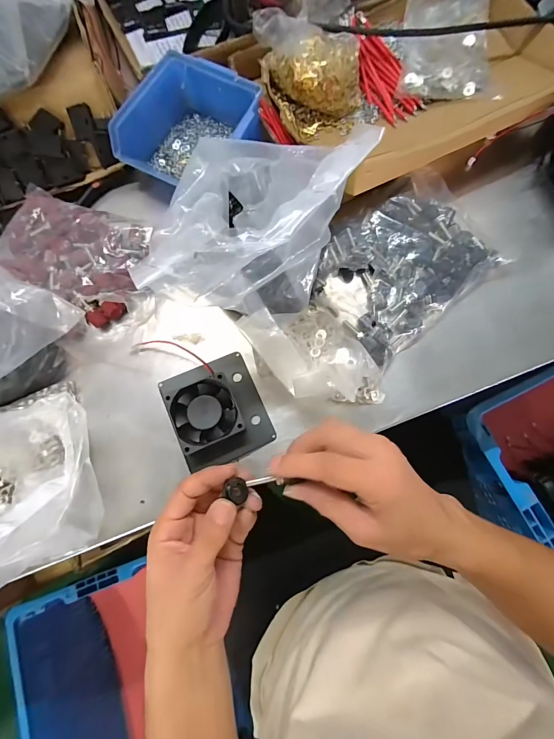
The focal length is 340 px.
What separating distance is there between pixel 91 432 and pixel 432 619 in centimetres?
40.0

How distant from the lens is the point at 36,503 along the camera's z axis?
26.0cm

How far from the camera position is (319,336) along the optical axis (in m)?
0.345

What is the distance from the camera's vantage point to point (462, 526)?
24.8 centimetres

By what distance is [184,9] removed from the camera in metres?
0.445

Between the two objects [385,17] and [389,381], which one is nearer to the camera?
[389,381]

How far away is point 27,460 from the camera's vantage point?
0.999ft

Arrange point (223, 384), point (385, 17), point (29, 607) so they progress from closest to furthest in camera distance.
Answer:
point (223, 384) < point (385, 17) < point (29, 607)

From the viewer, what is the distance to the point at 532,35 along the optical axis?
38.2cm

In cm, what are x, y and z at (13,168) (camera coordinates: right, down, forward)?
(-29.0, -22.3, 37.0)

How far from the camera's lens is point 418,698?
11.76 inches

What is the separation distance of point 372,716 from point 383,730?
0.014 m

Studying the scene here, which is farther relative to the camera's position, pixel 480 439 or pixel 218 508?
pixel 480 439

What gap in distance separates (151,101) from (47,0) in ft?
0.430

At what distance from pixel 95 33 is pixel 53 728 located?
4.104 ft

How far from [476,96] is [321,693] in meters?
0.645

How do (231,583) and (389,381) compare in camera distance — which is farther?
(389,381)

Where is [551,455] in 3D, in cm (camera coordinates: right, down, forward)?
(52.9, 16.3, 63.6)

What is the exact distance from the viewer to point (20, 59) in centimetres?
32.1

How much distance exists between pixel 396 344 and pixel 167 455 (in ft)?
0.847

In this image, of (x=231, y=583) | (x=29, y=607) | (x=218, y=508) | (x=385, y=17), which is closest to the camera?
(x=218, y=508)

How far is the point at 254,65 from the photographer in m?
0.383

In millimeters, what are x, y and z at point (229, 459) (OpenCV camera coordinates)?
(-45, 86, 334)
